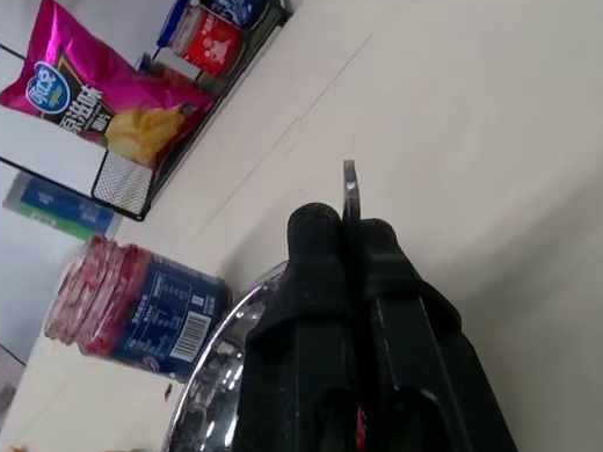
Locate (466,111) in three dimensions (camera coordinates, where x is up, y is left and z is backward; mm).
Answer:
(43, -63, -172)

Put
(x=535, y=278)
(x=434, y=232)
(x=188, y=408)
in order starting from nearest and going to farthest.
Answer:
(x=535, y=278)
(x=434, y=232)
(x=188, y=408)

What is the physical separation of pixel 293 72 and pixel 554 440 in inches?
11.62

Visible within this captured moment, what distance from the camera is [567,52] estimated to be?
146mm

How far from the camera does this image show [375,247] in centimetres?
8.4

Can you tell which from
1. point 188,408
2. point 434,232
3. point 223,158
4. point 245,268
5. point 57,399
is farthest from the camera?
point 57,399

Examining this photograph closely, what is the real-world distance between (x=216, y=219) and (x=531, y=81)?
0.238 m

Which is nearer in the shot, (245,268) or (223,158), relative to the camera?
(245,268)

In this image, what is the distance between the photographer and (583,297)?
111 mm

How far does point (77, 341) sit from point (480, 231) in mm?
188

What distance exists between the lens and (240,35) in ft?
1.535

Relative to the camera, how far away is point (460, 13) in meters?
0.202

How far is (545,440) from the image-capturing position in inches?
4.08

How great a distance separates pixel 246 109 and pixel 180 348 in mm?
230

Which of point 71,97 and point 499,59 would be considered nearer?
point 499,59

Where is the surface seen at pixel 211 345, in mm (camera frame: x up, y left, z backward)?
(-49, 37, -189)

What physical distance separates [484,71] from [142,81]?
0.381 m

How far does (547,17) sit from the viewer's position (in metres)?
0.159

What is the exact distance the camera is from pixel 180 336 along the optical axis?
23.0cm

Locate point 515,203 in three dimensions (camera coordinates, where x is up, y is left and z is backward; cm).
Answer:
(0.7, -6.4, -13.7)

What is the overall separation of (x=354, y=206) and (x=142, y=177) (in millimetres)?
532

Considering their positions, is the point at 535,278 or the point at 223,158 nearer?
the point at 535,278

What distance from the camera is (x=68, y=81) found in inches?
17.25
